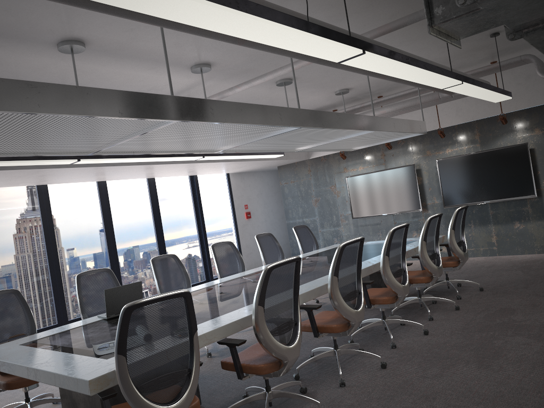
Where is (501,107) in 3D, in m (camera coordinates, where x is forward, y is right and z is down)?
(7.84, 3.81, -1.61)

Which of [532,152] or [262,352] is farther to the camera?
[532,152]

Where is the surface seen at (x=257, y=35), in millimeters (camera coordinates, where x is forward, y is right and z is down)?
(2532, -76, -903)

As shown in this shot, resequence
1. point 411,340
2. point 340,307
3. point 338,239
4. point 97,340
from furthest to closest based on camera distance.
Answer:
1. point 338,239
2. point 411,340
3. point 340,307
4. point 97,340

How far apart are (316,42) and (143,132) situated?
1.72 m

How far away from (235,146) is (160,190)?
5.16 meters

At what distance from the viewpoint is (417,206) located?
9.44 meters

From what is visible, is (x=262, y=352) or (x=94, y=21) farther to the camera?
(x=94, y=21)

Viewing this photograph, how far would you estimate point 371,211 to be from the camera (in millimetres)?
10114

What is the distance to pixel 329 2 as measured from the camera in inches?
174

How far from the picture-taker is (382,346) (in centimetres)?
466

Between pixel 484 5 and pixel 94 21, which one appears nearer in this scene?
pixel 484 5

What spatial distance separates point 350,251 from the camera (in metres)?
4.13

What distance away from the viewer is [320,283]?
4457mm

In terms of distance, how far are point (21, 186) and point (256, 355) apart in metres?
6.27

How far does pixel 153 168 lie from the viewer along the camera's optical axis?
8190 mm

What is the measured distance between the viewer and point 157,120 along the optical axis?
3568 mm

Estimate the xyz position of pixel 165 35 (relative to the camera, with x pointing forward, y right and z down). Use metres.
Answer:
(4.60, -1.04, -1.64)

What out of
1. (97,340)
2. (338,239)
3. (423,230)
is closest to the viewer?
(97,340)

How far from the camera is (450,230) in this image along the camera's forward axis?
240 inches

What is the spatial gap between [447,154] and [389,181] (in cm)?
127

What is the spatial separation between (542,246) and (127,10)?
7.98 metres

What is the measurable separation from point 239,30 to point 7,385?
11.2ft
